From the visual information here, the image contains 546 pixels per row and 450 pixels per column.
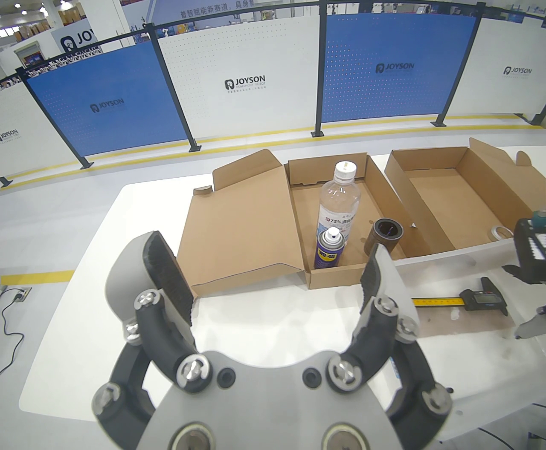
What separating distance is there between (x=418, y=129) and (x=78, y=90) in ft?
12.21

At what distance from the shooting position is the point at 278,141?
91.65 inches

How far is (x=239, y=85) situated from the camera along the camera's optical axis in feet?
6.66

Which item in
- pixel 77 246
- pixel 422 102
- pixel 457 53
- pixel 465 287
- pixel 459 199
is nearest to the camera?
pixel 465 287

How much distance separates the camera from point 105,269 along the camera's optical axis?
452mm

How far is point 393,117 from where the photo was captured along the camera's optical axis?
2.35 meters

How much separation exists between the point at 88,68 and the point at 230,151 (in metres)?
1.56

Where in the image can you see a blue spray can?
[328, 251]

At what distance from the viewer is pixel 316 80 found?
2.02m

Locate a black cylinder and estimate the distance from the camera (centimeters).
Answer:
[384,236], 34.9 centimeters

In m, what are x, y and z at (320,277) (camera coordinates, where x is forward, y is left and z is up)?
(0.340, -0.086, -0.072)

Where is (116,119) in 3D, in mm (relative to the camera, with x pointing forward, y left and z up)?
(2187, 1712, 1289)

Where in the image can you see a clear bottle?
[339, 200]

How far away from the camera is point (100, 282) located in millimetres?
431

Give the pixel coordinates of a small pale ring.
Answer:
[500, 232]

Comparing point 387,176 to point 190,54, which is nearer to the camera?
point 387,176

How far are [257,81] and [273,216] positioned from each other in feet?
7.19

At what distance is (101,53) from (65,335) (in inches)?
101.79

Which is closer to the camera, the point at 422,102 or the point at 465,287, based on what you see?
the point at 465,287

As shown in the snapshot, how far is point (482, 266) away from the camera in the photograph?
34.4 centimetres

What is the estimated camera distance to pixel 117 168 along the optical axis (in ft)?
7.68
